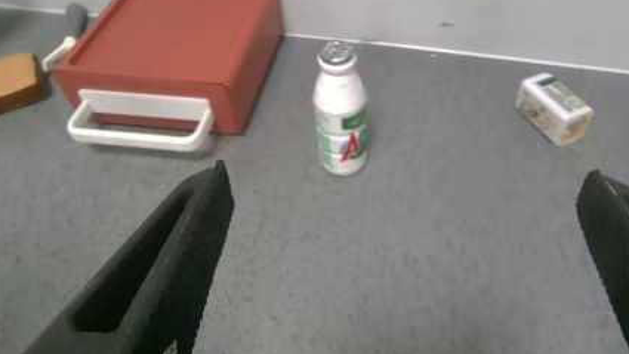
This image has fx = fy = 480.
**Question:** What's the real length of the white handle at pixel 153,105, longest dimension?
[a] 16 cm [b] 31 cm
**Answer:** a

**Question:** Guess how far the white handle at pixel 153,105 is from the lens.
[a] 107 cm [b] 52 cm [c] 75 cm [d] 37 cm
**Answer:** b

